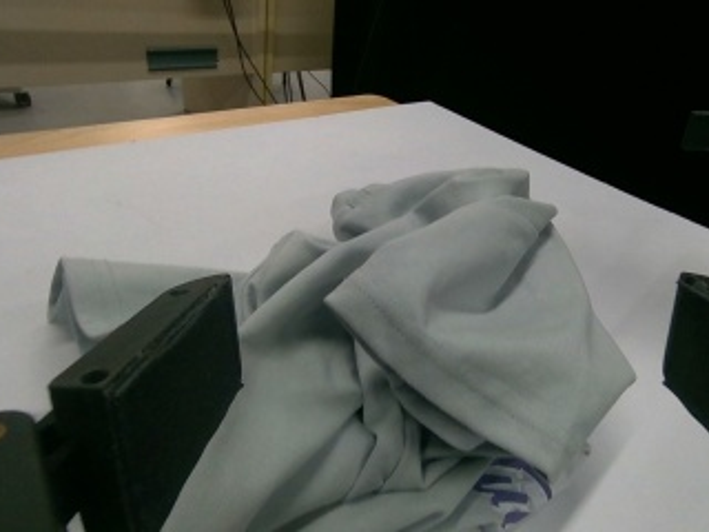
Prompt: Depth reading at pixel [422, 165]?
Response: about 0.484 meters

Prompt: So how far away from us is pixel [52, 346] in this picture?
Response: about 0.244 meters

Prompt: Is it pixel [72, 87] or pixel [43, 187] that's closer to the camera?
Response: pixel [43, 187]

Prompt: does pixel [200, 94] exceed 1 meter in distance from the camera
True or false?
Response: true

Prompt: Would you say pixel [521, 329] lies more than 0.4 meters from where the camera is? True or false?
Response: false

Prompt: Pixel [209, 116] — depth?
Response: about 0.544 meters

